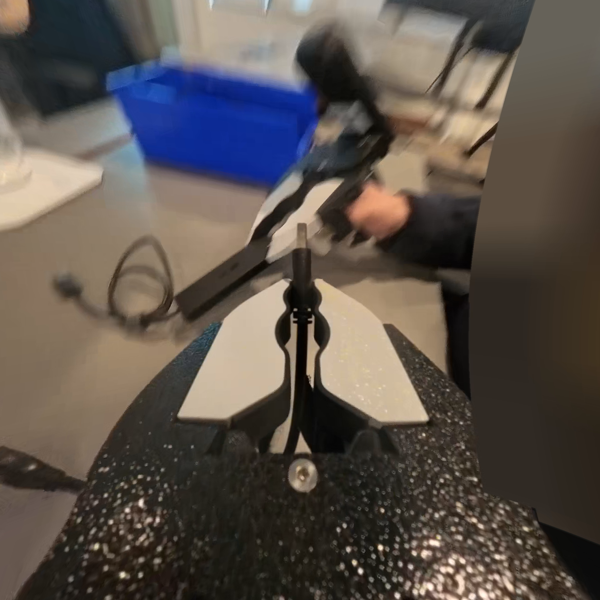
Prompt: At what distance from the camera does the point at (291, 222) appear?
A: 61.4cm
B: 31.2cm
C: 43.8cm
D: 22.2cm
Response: D: 22.2cm

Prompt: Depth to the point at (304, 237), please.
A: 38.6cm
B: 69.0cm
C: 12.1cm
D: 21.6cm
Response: C: 12.1cm

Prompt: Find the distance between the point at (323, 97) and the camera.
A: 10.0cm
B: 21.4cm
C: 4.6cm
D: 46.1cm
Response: B: 21.4cm

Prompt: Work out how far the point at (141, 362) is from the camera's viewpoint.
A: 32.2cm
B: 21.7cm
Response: B: 21.7cm

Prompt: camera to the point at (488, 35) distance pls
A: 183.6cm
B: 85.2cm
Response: A: 183.6cm

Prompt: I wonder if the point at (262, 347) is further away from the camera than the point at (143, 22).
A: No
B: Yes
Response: A: No

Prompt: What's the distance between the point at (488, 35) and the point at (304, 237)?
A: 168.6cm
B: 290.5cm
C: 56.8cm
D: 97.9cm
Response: B: 290.5cm

